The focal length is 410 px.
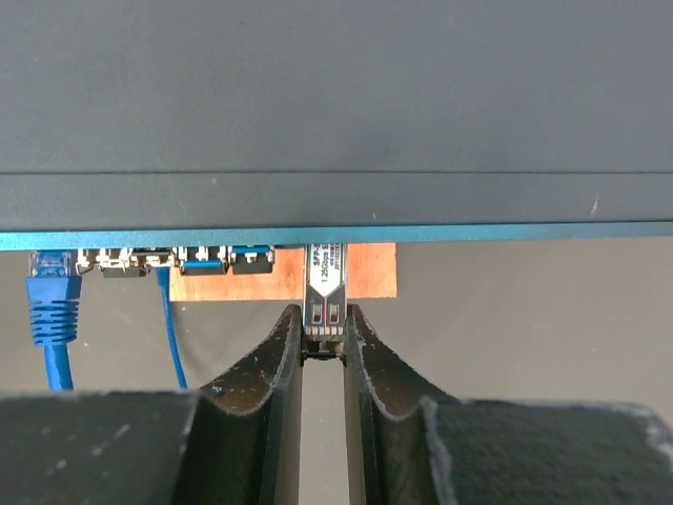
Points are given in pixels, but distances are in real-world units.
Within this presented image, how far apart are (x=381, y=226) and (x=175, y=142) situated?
0.209ft

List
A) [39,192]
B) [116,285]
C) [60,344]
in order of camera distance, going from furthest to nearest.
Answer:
[116,285]
[60,344]
[39,192]

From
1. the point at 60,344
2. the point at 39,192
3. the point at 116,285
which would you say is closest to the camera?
the point at 39,192

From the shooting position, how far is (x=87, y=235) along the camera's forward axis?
0.11m

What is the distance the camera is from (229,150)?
0.12 m

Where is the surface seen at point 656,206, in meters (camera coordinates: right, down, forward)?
(0.106, -0.016, 0.135)

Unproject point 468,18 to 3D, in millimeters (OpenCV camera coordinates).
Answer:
(41, -74, 127)

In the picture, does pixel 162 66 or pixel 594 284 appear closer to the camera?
pixel 162 66

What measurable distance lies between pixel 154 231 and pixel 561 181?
0.12 m

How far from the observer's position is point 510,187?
128 mm

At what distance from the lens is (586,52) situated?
13.2 cm

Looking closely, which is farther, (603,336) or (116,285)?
(603,336)

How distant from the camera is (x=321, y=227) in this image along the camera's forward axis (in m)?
0.12

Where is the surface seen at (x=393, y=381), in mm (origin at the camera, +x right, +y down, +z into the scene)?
(12, 26, 85)

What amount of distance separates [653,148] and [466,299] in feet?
1.05

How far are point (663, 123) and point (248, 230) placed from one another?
14.0 centimetres

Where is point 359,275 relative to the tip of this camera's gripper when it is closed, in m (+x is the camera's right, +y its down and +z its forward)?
(0.027, -0.001, 0.269)

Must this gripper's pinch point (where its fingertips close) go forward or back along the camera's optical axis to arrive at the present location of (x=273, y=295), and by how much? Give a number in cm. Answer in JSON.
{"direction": "forward", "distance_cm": 25.3}

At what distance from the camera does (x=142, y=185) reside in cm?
11.4

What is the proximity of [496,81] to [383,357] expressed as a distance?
0.304ft

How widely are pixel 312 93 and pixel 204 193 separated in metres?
0.04

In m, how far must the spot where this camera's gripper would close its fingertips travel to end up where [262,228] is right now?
0.04

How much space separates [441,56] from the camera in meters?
0.13

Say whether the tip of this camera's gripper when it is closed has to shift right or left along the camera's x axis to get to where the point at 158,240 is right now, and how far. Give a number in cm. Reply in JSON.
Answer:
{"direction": "left", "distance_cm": 4.6}

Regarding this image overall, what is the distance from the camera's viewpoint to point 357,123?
12.2cm

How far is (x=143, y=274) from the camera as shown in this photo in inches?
5.50
